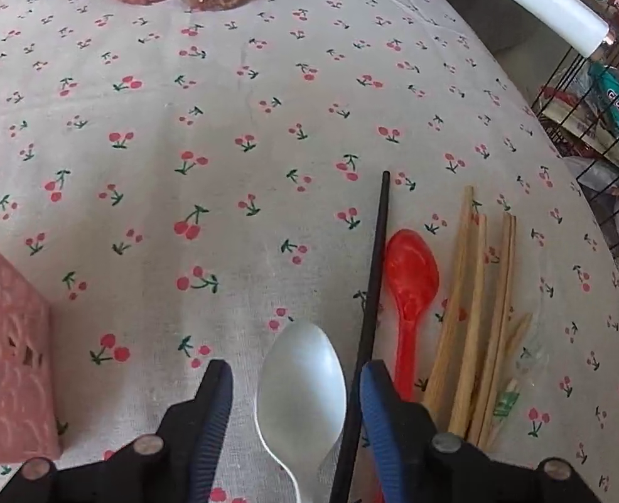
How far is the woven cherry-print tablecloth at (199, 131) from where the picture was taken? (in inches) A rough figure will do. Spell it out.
Seven inches.
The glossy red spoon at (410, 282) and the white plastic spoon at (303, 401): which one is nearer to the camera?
The white plastic spoon.
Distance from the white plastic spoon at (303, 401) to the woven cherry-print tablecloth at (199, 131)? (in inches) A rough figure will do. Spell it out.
Six inches.
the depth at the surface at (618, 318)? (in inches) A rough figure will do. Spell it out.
Seven inches.
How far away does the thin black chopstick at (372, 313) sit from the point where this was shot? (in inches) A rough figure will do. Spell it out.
Six inches.
